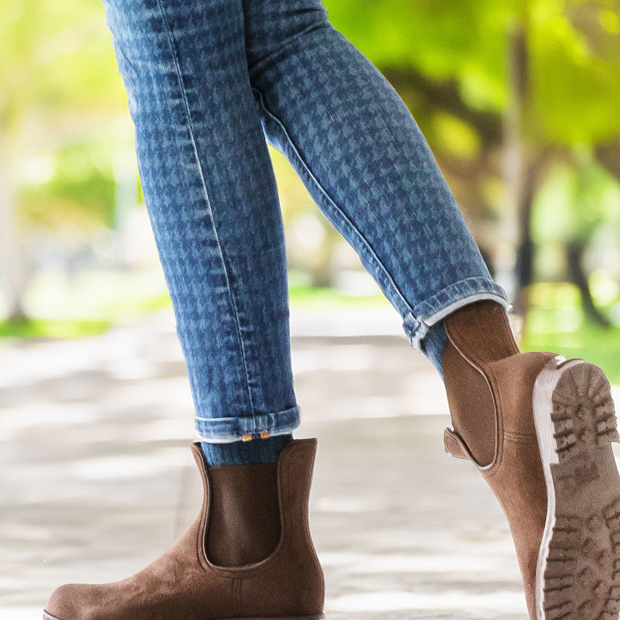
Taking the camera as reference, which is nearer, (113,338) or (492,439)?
(492,439)

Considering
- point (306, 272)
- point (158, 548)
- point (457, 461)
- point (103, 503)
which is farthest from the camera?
point (306, 272)

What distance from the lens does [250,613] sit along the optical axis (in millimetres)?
1995

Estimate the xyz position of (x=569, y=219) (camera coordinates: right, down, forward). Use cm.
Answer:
(707, -246, 3640)

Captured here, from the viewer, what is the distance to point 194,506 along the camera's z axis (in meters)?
3.71

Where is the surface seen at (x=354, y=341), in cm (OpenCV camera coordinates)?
(53, 38, 1607)

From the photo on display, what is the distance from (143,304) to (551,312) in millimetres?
13528

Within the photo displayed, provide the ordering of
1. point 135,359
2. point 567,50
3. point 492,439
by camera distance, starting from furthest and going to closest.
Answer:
point 567,50 → point 135,359 → point 492,439

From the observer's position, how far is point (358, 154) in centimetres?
187

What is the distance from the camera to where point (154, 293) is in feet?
167

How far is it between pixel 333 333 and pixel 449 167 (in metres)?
8.69

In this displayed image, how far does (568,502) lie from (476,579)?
0.86 meters

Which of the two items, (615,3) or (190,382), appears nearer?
(190,382)

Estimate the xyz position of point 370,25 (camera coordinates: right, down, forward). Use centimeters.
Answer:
(73, -346, 1635)

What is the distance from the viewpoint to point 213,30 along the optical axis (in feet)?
6.30

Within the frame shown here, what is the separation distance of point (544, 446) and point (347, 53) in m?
0.65

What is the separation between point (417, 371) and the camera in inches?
428

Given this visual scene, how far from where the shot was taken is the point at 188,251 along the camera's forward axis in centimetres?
195

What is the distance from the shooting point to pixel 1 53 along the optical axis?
2665 cm

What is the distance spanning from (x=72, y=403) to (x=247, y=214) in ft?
19.8

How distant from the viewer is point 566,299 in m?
40.7

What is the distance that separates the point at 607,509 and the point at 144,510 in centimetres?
212
